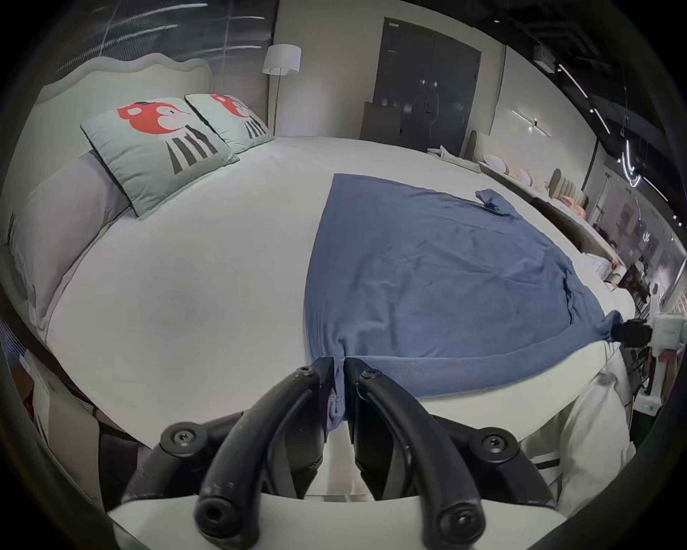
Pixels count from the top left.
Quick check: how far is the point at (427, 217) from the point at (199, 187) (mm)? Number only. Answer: 509
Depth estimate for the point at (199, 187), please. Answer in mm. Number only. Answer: 379
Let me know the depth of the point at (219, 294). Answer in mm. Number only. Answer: 175
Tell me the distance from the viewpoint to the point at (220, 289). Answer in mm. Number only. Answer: 179
